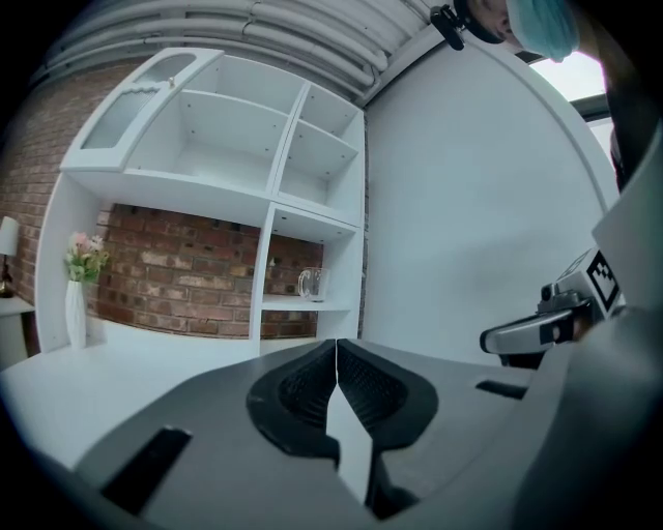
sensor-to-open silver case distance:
Can't see any open silver case.
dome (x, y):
Not found.
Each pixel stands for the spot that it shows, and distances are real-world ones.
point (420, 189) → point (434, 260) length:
36.3 cm.
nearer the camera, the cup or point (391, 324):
The cup.
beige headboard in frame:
NO.
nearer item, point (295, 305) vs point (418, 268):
Point (295, 305).
